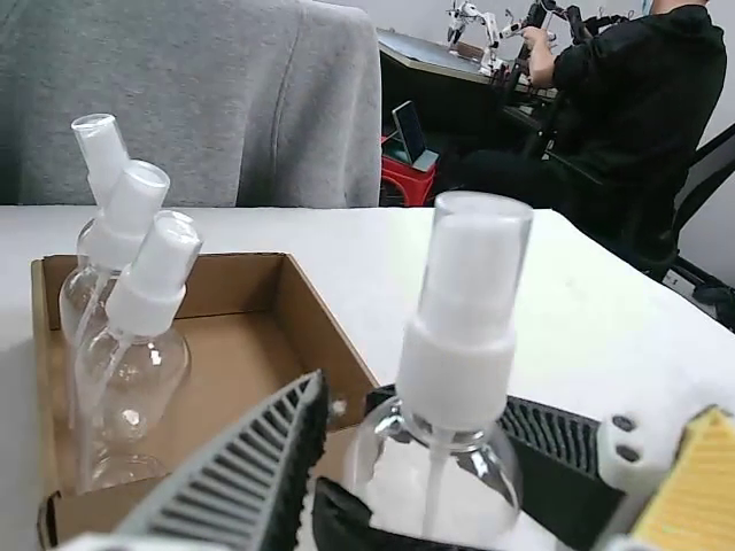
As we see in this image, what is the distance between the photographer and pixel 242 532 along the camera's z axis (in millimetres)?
78

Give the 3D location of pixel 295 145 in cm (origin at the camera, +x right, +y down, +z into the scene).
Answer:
(-7.2, -13.0, 51.2)

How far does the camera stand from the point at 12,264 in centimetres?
34.4

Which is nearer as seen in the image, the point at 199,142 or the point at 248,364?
the point at 248,364

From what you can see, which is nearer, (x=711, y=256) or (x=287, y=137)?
(x=287, y=137)

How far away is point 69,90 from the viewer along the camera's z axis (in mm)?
387

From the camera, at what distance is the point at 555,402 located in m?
0.378

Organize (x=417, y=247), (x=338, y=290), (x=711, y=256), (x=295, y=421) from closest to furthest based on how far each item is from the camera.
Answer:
1. (x=295, y=421)
2. (x=338, y=290)
3. (x=417, y=247)
4. (x=711, y=256)

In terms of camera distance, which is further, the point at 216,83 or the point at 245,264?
the point at 216,83

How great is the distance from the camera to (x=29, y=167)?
1.327ft

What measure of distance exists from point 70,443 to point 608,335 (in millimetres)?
428

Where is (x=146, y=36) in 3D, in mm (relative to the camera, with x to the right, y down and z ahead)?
(-170, -185, 398)

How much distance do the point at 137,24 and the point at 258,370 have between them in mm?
279

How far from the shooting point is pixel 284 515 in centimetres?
8.5

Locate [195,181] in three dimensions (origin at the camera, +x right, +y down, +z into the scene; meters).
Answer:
(-0.155, -0.085, 0.464)

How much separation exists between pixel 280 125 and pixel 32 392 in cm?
32.1

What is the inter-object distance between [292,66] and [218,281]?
24.0cm

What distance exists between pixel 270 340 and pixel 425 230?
263 mm

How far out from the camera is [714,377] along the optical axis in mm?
462

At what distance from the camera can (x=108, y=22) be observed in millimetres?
378

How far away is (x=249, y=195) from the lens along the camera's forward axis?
531mm

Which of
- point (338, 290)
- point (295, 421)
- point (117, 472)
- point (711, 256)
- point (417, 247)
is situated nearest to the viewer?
point (295, 421)

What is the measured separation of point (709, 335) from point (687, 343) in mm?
45
